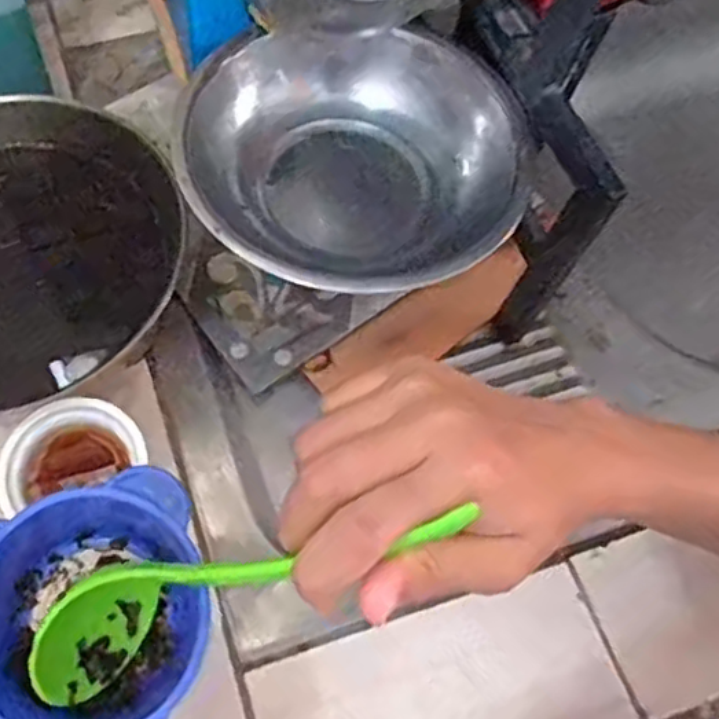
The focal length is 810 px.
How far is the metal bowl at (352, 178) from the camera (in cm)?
43.5
